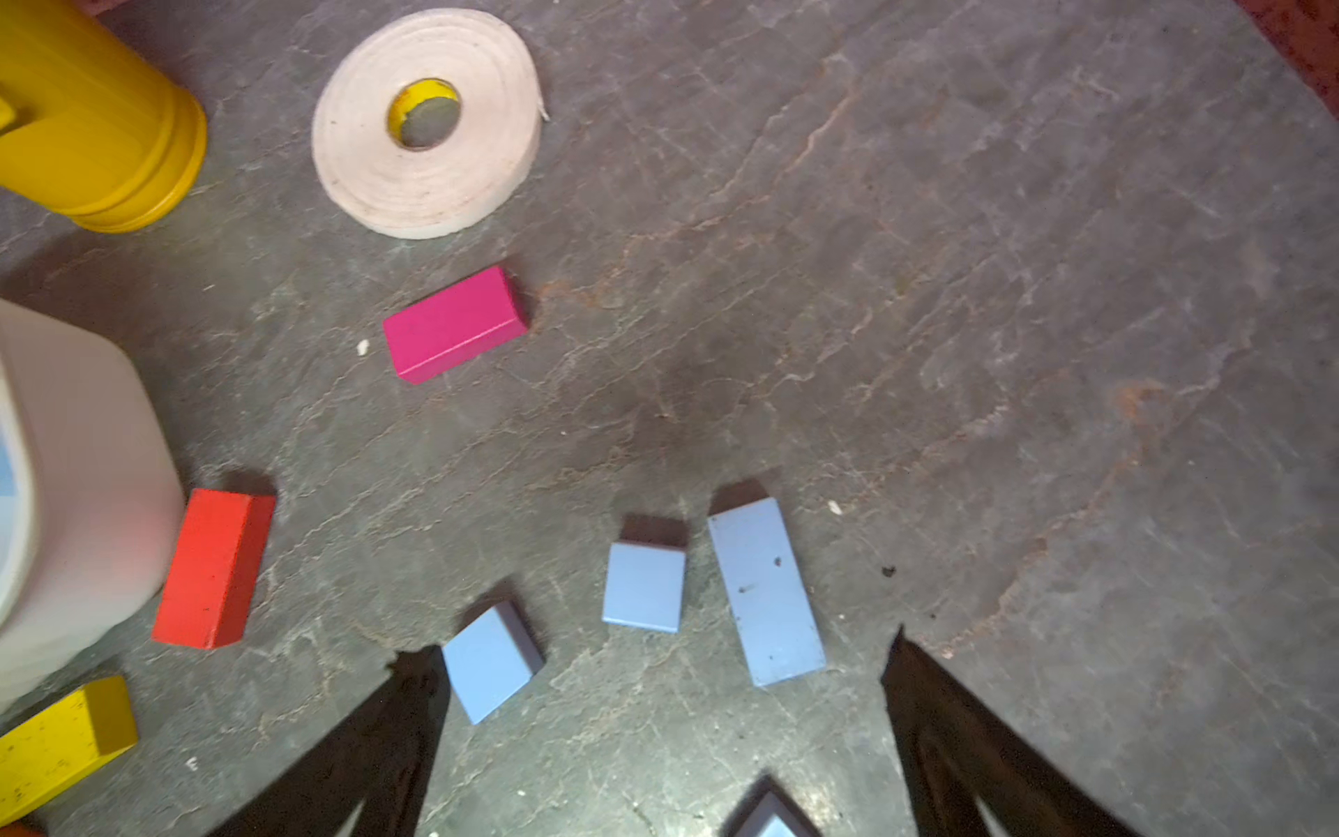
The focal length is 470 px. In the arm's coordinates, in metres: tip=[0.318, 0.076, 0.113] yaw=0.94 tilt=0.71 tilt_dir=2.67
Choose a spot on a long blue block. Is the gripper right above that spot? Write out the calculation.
Long blue block: at (766, 590)
Going straight down, the gripper lands at: (697, 602)
Offset right in the image ≈ 0.027 m
Offset up in the image ≈ 0.006 m
Image right, in the arm's axes = (cos(yaw), sin(yaw)) = (cos(0.94), sin(0.94)) = (0.590, 0.808)
Image up, in the arm's axes = (-sin(yaw), cos(yaw)) = (-0.808, 0.590)
Move = offset right * image right + offset up * image up = 0.027 * (0.590, 0.808) + 0.006 * (-0.808, 0.590) = (0.011, 0.025) m
New position = tip + move = (0.318, 0.076) + (0.011, 0.025) = (0.329, 0.101) m
Length of the move = sqrt(0.011^2 + 0.025^2) = 0.027 m
Lined up (within 0.02 m)? 0.027 >= 0.02, so no
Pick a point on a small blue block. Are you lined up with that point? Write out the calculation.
Small blue block: at (641, 587)
Going straight down, the gripper lands at: (697, 602)
Offset right in the image ≈ -0.020 m
Offset up in the image ≈ 0.007 m
Image right, in the arm's axes = (cos(yaw), sin(yaw)) = (cos(0.94), sin(0.94)) = (0.590, 0.808)
Image up, in the arm's axes = (-sin(yaw), cos(yaw)) = (-0.808, 0.590)
Move = offset right * image right + offset up * image up = -0.020 * (0.590, 0.808) + 0.007 * (-0.808, 0.590) = (-0.017, -0.012) m
New position = tip + move = (0.318, 0.076) + (-0.017, -0.012) = (0.301, 0.064) m
Length of the move = sqrt((-0.017)^2 + (-0.012)^2) = 0.021 m
Lined up (within 0.02 m)? 0.021 >= 0.02, so no
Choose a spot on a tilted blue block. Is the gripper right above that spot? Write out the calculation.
Tilted blue block: at (494, 662)
Going straight down, the gripper lands at: (697, 602)
Offset right in the image ≈ -0.078 m
Offset up in the image ≈ -0.021 m
Image right, in the arm's axes = (cos(yaw), sin(yaw)) = (cos(0.94), sin(0.94)) = (0.590, 0.808)
Image up, in the arm's axes = (-sin(yaw), cos(yaw)) = (-0.808, 0.590)
Move = offset right * image right + offset up * image up = -0.078 * (0.590, 0.808) + (-0.021) * (-0.808, 0.590) = (-0.029, -0.075) m
New position = tip + move = (0.318, 0.076) + (-0.029, -0.075) = (0.289, 0.001) m
Length of the move = sqrt((-0.029)^2 + (-0.075)^2) = 0.080 m
Lined up (within 0.02 m)? 0.080 >= 0.02, so no
